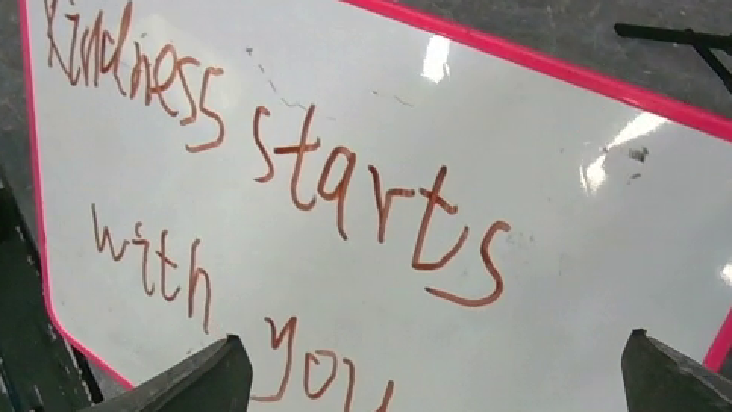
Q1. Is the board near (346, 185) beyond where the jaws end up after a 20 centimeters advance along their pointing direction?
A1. nope

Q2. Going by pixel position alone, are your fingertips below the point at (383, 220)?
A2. Yep.

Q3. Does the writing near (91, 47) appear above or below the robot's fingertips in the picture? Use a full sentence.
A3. The writing near (91, 47) appears above the robot's fingertips in the picture.

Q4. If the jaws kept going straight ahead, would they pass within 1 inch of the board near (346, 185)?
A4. nope

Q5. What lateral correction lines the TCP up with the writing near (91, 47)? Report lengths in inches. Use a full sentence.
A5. The left-right offset of the writing near (91, 47) with respect to the end effector is 7.5 inches to the left.

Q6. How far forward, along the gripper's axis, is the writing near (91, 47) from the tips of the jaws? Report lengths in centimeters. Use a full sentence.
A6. Moving straight along its axis, the tool tip reaches the level of the writing near (91, 47) after 23.9 centimeters.

